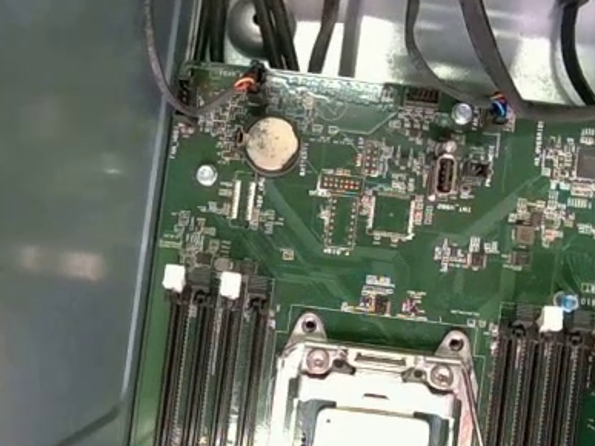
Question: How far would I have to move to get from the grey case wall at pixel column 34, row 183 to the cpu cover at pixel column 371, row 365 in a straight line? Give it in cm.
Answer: Estimated: 13.2 centimeters.

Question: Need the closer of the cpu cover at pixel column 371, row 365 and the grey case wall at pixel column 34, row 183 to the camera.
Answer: I'd say the grey case wall.

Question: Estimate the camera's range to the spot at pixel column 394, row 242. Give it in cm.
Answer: It's about 23.1 centimeters away.

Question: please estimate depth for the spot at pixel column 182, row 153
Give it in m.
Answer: Approximately 0.239 meters.

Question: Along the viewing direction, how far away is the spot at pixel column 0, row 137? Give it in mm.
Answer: Looks like 128 millimeters.

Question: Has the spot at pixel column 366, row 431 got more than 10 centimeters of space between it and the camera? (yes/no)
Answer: yes

